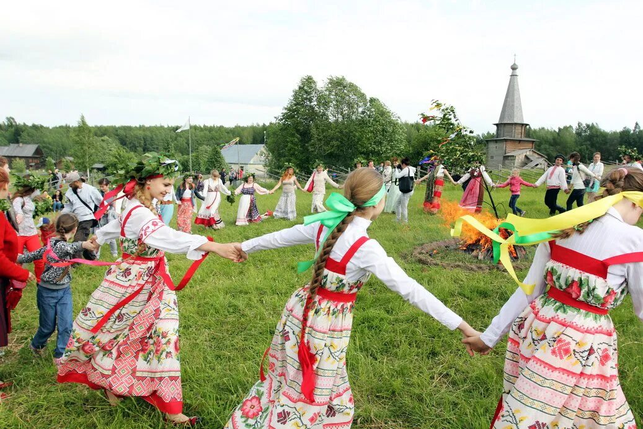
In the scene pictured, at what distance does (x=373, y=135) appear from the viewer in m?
44.6

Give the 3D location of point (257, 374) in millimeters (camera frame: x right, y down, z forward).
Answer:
(-586, 1453, 3795)

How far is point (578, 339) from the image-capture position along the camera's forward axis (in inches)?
82.9

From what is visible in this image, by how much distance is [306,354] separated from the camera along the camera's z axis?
229 centimetres

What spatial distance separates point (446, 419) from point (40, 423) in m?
3.11

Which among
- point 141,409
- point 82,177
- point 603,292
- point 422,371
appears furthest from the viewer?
point 82,177

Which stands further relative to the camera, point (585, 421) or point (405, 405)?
point (405, 405)

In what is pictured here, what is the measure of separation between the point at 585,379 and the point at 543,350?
23 centimetres

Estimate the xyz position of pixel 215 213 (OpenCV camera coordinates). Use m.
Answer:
(-3.06, -0.02, 12.08)

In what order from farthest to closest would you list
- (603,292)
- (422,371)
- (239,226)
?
(239,226) > (422,371) > (603,292)

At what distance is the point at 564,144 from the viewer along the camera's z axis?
6044 centimetres

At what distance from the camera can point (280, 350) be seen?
8.30 feet

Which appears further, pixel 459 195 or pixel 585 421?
pixel 459 195

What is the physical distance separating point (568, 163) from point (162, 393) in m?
11.6

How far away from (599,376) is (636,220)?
2.76 ft

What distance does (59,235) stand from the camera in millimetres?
4090

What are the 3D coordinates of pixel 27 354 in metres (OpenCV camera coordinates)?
(-3.07, 1.47, 4.37)

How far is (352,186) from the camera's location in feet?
7.79

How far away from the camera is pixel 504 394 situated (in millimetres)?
2475

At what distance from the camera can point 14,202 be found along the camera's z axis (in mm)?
7016

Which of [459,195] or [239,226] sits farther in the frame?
[459,195]

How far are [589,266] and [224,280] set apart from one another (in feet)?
17.2

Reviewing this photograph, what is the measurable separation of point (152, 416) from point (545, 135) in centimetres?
7131
